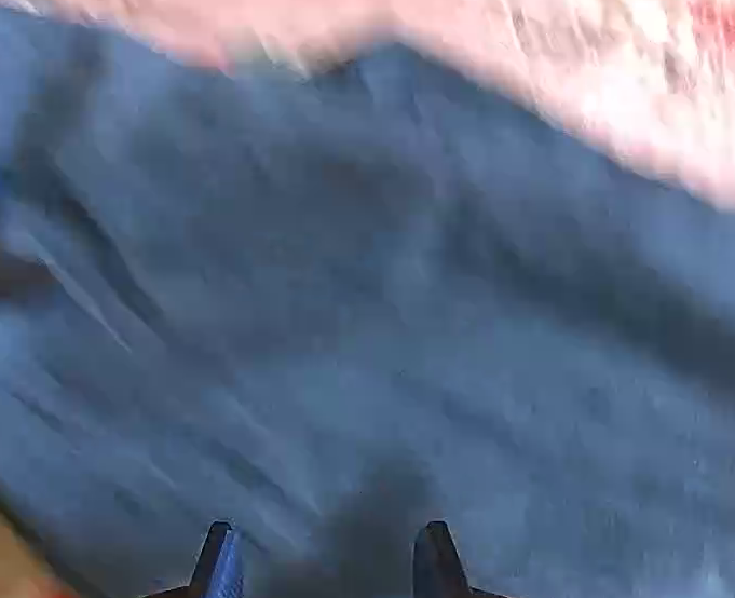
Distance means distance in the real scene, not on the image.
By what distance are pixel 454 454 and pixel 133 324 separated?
0.313ft

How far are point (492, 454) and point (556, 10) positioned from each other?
0.29 m

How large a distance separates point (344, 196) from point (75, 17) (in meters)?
0.21

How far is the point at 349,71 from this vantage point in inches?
10.20

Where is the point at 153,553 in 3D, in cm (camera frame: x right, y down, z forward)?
(-4.8, 5.6, 13.5)

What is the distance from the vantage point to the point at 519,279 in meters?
0.18

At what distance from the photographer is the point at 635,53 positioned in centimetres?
30.8

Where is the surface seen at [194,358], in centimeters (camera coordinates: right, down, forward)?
(-4.5, 1.5, 16.9)

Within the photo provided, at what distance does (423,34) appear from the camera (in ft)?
1.05

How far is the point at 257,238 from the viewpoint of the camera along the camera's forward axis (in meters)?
0.19

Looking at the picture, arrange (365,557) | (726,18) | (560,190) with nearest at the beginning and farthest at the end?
(365,557) < (560,190) < (726,18)

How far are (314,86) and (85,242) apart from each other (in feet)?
0.36

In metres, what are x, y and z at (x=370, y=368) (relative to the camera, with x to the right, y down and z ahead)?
(0.001, 0.017, 0.164)

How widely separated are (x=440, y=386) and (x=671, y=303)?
6.8 cm

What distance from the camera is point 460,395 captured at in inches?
6.23

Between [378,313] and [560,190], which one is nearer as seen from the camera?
[378,313]

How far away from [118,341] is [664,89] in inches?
10.36

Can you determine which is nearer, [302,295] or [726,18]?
[302,295]

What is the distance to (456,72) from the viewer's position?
26.0 centimetres

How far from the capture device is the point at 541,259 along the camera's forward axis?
0.600 ft

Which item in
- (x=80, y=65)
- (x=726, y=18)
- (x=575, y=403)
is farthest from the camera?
(x=726, y=18)

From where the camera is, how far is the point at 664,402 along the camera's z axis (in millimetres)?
154

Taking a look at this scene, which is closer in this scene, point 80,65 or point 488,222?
point 488,222
